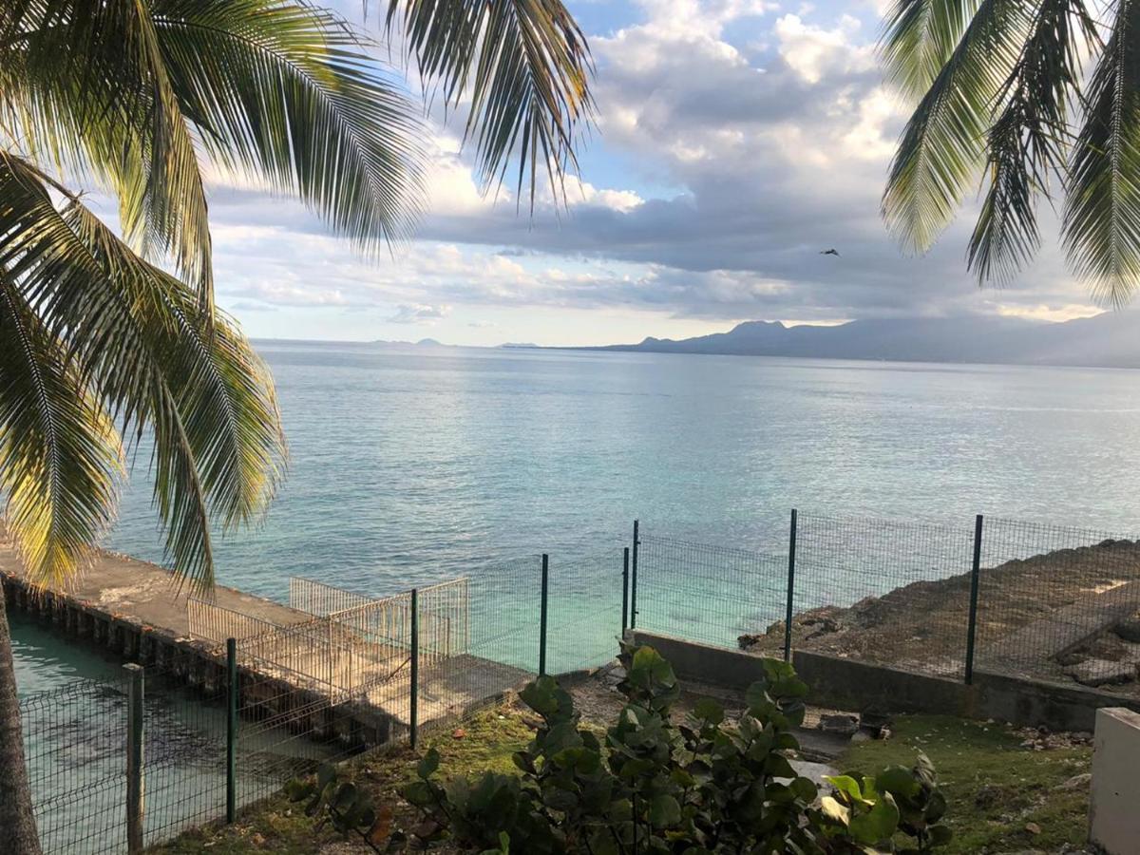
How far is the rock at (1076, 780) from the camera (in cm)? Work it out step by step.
Edge pixels: (1056, 789), (1091, 777)
Physical size ≈ 30.3 cm
Apparent size = √((1091 - 1056)² + (789 - 777)²) = 37 px
Focal length ≈ 900 px
Distance from the camera = focal length · physical size / apparent size = 900 · 30.3 / 37 = 737.0 cm
